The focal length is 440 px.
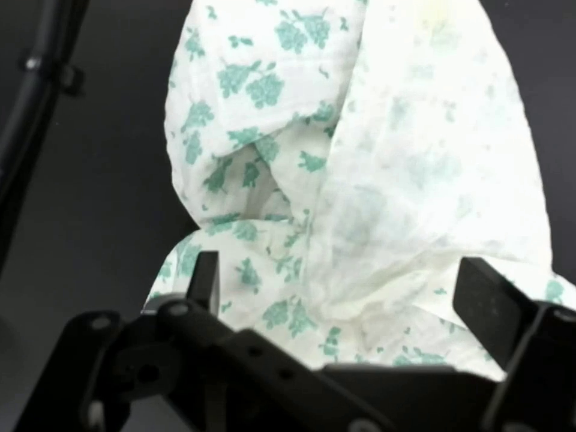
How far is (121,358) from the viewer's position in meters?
0.10

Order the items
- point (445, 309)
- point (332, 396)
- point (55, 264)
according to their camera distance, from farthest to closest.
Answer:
point (55, 264) → point (445, 309) → point (332, 396)

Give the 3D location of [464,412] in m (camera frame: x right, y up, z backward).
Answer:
(0.033, -0.037, -0.086)

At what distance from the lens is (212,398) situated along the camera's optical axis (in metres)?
0.10

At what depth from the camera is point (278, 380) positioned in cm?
8.3

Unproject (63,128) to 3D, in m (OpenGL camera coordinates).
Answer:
(-0.109, 0.043, -0.207)

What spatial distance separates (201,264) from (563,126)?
0.17m

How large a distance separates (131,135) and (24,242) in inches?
3.43

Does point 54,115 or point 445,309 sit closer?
point 445,309

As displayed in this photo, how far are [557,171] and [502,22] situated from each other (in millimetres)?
71

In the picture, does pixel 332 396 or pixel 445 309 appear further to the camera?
pixel 445 309

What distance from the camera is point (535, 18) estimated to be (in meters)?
0.19

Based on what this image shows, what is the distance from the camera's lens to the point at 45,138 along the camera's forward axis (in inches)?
8.28

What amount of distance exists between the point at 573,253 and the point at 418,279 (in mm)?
94

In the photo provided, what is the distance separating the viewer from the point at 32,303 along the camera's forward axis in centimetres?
23.9

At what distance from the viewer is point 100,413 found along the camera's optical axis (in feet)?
0.26

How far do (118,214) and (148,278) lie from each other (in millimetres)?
38

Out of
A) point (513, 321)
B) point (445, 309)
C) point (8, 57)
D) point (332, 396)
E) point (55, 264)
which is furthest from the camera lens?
point (55, 264)

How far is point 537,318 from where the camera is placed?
4.68 inches

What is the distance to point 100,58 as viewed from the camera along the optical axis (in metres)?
0.20

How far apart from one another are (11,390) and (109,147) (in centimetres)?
17.1

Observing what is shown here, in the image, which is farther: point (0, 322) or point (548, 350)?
point (0, 322)

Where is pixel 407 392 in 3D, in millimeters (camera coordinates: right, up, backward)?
(24, -36, -91)
